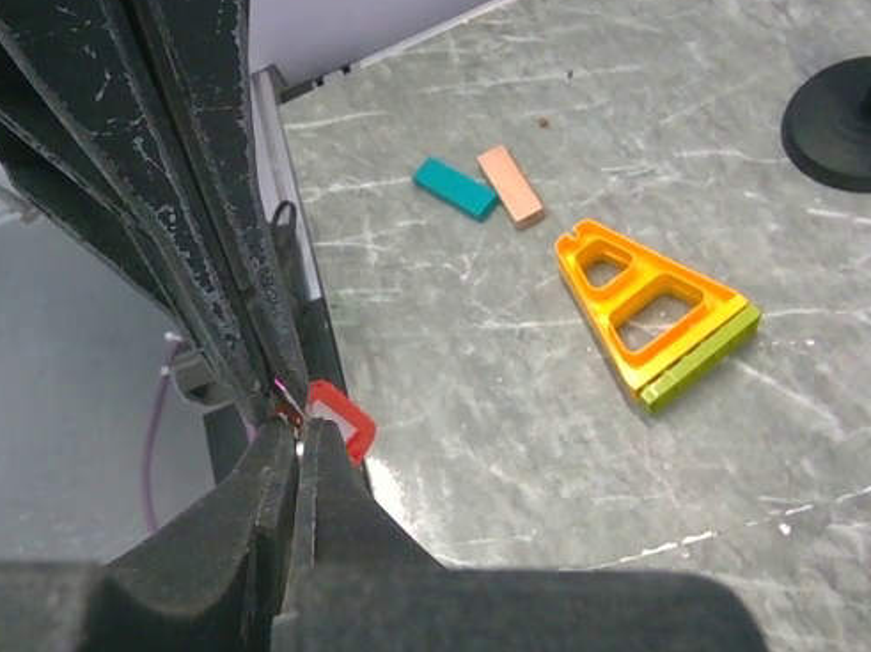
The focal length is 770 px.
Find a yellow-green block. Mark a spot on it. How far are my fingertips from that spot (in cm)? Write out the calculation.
Where the fingertips would meet: pixel (301, 435), depth ≈ 14.9 cm
Yellow-green block: pixel (733, 333), depth ≈ 50.9 cm
Forward = object depth − fingertip depth = 50.9 − 14.9 = 36.0 cm
Right of the fingertips ≈ 27.3 cm
Down from the fingertips ≈ -2.2 cm
Distance = √(forward² + right² + down²) = √(36.0² + 27.3² + (-2.2)²) = 45.2 cm
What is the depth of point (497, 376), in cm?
58.9
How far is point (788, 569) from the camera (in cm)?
47.5
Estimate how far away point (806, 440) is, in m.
0.498
